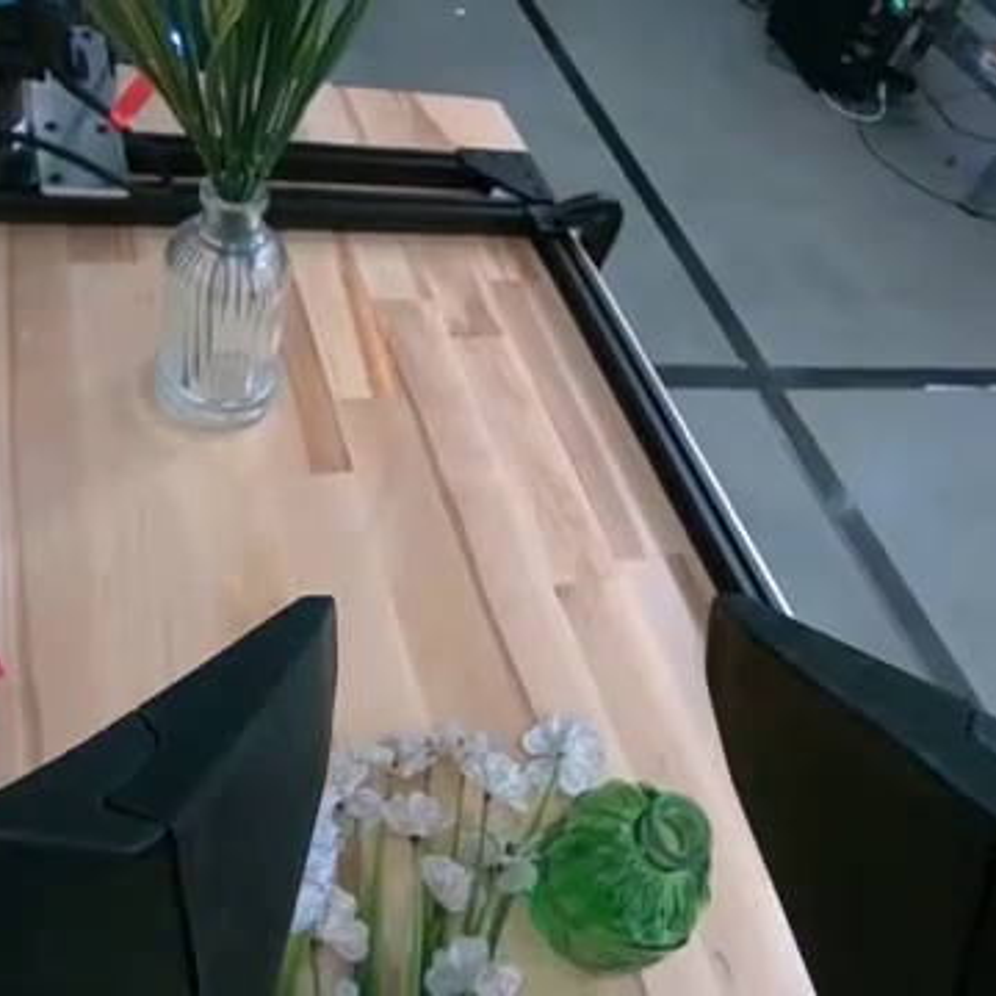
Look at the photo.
**Question:** How far vertically does the green vase at (621, 895) sit from the gripper's forward line, in the gripper's own frame?
**Answer:** 19.8 centimetres down

**Question:** remaining fingertip advance to the green vase at (621, 895)?
**Answer:** Roughly 15.8 centimetres

**Question:** sideways offset the green vase at (621, 895) vs gripper
**Answer:** 4.8 centimetres right

